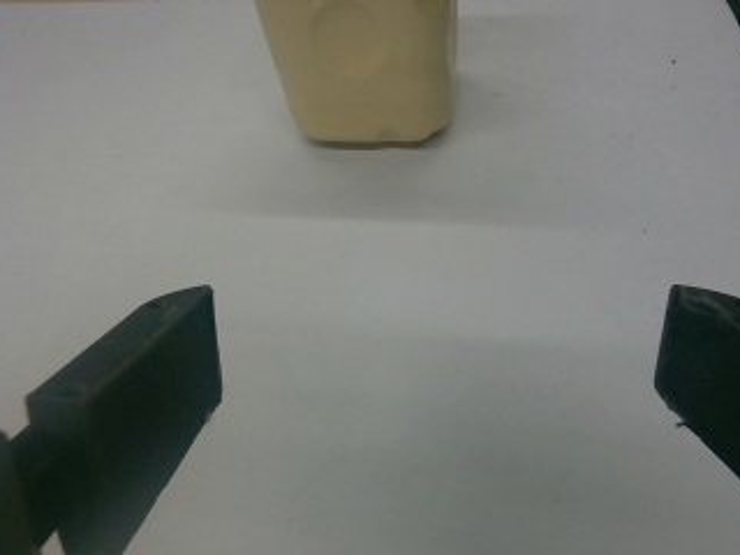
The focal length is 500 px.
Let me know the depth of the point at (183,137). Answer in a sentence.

That's 30 cm.

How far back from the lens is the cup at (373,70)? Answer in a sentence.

That's 22 cm.

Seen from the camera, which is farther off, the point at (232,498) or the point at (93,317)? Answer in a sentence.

The point at (93,317), it's more distant.

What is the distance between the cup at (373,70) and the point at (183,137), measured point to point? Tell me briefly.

Straight line: 13 cm.

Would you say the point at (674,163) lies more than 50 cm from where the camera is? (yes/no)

No

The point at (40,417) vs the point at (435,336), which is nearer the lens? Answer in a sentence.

I'd say the point at (40,417).

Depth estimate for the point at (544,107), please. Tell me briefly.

Estimated at 27 cm.

